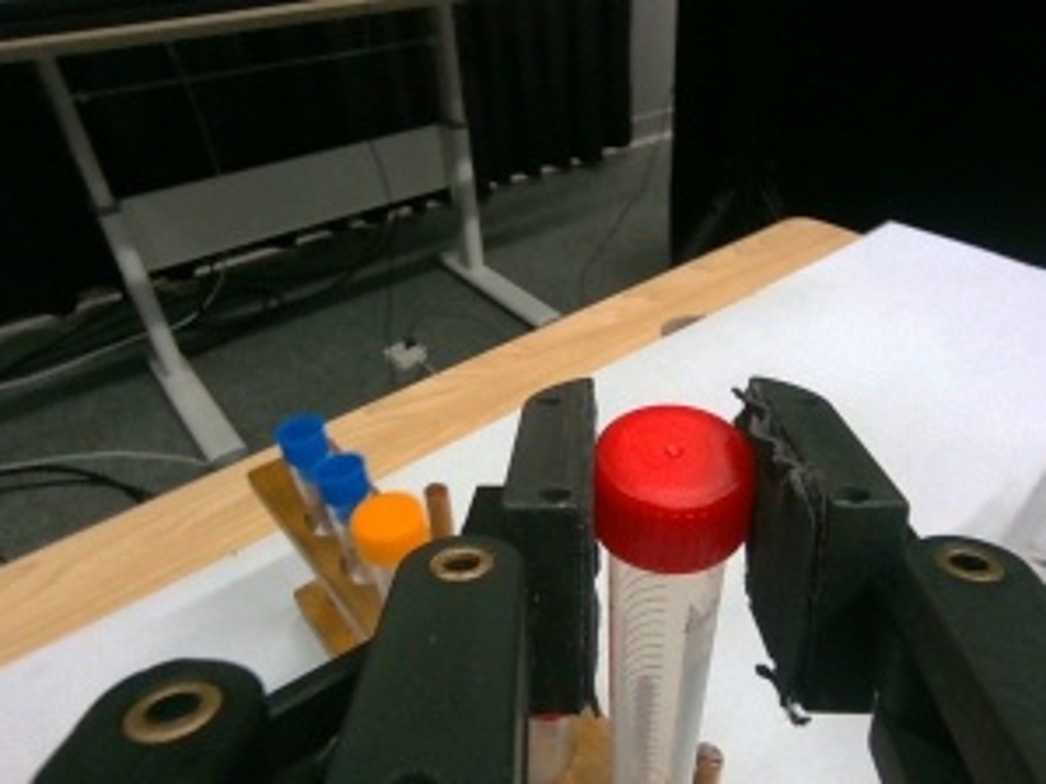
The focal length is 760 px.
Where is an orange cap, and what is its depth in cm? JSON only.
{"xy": [390, 519], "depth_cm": 21.4}
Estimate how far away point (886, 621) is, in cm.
7.3
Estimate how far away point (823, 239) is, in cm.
70.8
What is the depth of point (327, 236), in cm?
225.2
